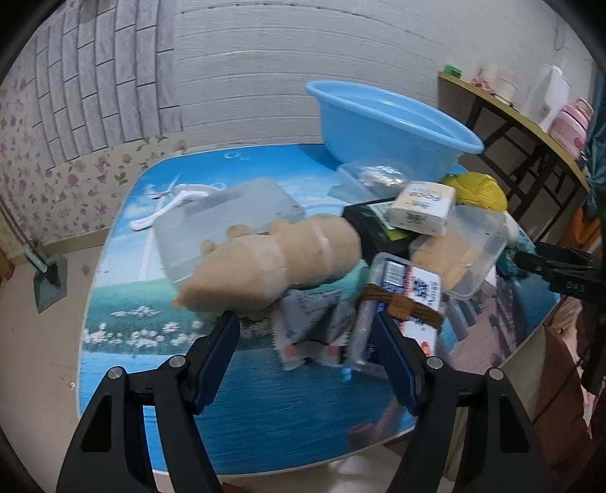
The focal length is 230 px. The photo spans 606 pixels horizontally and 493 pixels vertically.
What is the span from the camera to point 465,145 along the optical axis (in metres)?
0.178

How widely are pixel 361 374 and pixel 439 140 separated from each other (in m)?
0.208

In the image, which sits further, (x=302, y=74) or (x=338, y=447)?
(x=302, y=74)

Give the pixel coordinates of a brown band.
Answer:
(405,300)

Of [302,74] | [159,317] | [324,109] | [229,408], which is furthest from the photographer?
[302,74]

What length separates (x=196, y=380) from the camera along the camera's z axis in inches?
2.56

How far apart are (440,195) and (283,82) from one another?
630 mm

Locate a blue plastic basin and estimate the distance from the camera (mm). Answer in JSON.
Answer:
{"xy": [390, 125], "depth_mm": 186}

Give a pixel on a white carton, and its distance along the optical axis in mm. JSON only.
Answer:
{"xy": [424, 209], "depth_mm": 160}

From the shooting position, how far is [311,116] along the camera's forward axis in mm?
671

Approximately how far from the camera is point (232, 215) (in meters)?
0.167

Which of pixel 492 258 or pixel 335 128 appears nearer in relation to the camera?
pixel 492 258

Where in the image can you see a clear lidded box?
(224,224)

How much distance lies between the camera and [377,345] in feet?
0.325

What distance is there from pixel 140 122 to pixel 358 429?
855 mm

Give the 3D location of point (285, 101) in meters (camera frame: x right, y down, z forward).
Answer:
(-0.058, -0.474, 0.610)

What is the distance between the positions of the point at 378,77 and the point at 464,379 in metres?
0.844

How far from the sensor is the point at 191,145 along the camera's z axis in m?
0.638

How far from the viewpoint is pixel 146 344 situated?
0.404 ft

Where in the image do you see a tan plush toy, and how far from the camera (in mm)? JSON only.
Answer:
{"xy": [273, 262], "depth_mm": 130}

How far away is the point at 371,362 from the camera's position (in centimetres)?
11.1

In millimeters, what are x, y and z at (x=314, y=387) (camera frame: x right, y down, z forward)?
(6, 79, 122)
